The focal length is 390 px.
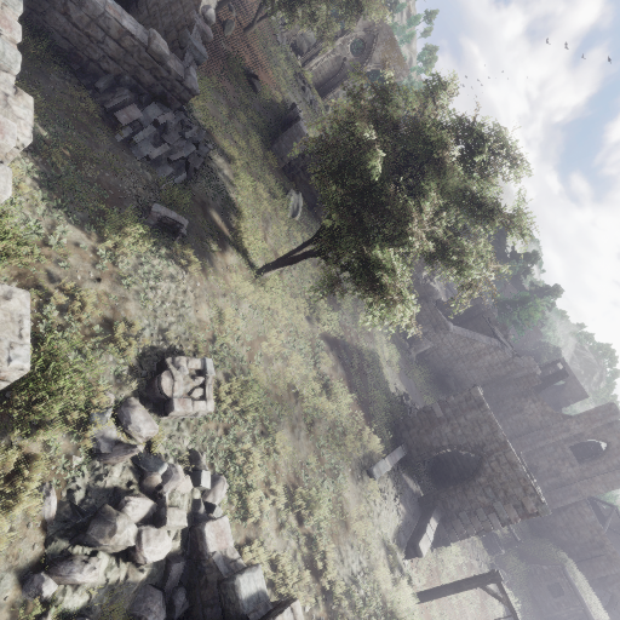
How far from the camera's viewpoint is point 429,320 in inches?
1371

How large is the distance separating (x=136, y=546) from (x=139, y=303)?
5.28 m

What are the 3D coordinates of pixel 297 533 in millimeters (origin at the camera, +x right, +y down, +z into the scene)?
(-381, 6294, 11294)

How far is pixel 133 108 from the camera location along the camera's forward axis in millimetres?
11910

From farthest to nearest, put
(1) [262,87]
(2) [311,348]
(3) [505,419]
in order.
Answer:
(3) [505,419], (1) [262,87], (2) [311,348]

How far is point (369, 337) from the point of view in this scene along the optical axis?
22.6m

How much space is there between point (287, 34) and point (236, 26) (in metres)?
15.1

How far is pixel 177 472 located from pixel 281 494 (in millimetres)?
4213

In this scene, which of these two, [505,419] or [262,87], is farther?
[505,419]

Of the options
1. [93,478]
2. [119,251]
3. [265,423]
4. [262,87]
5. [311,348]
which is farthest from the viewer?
[262,87]

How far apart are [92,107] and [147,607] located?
12129mm

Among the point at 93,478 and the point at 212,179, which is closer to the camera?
the point at 93,478

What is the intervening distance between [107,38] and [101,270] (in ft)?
23.2

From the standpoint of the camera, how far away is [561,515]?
34.7 m

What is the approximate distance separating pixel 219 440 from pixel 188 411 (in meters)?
1.68

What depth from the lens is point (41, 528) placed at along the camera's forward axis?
240 inches

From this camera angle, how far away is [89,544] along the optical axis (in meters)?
6.25

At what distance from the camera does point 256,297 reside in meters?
14.6

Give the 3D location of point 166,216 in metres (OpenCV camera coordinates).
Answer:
(-4.21, -2.77, 11.10)

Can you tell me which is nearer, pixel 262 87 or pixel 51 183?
pixel 51 183

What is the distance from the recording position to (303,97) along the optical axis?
34880mm

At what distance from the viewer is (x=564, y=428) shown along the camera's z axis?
115 ft

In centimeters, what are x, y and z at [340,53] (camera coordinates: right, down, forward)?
(329, -2771, 4061)
